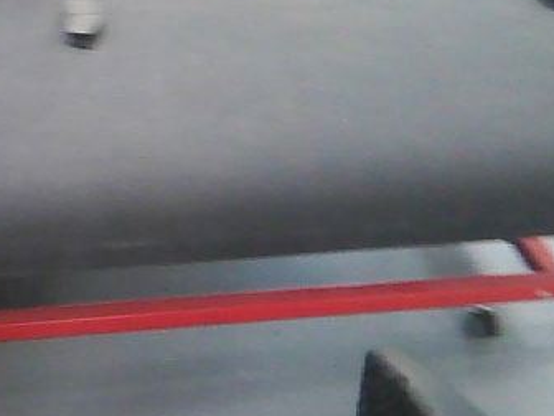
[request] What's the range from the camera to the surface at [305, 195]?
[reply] About 62.8 cm
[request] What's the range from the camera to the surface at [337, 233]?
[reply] About 64.4 cm
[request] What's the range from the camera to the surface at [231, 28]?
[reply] About 81.9 cm
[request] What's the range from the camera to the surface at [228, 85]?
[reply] About 71.6 cm
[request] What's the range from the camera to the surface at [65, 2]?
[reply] About 86.9 cm
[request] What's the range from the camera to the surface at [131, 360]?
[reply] About 157.1 cm
